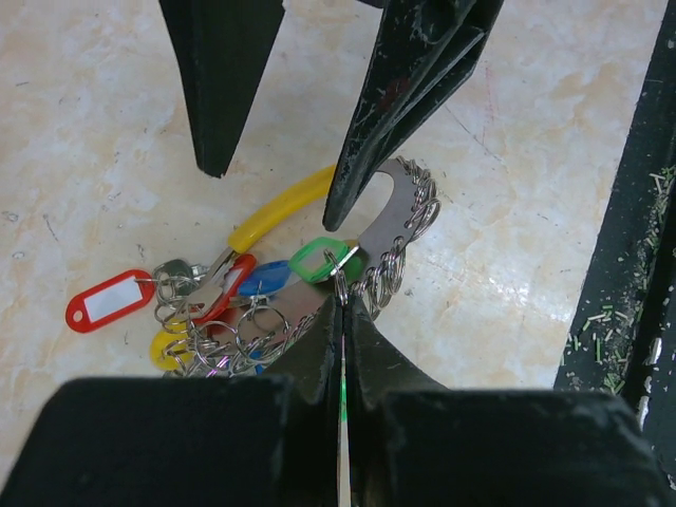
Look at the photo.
hey which is further back, point x=404, y=110 or point x=624, y=99 point x=624, y=99
Which one's nearer, point x=27, y=271 or point x=477, y=70? point x=27, y=271
I want to know how far point x=477, y=70 is from point x=597, y=106. In m, please. 0.077 meters
depth of point x=597, y=106
In m, please. 0.254 meters
i need the depth for point x=395, y=142
In m, please. 0.149 meters
Estimate the camera's range to point x=153, y=334. In m, please. 0.215 meters
Point x=624, y=99 is how far from point x=395, y=142 (m)? 0.197 meters
